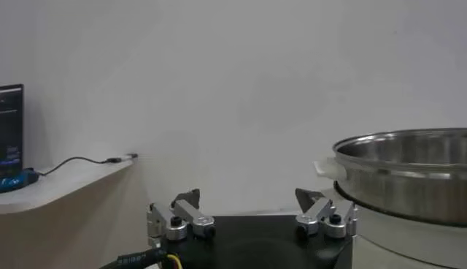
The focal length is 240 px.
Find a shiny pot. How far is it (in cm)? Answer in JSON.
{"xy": [398, 171], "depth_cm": 29.9}
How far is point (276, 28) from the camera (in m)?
0.66
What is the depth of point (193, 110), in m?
0.70
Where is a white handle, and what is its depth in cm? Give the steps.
Position in the image: (330, 169)
Edge pixels: (316, 172), (343, 167)
Apparent size = sqrt((343 - 316)**2 + (172 - 167)**2) = 27 px
Physical size ~ 4.3 cm
Depth = focal length * physical size / apparent size = 240 * 4.3 / 27 = 38.2 cm
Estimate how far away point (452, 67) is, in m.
0.64
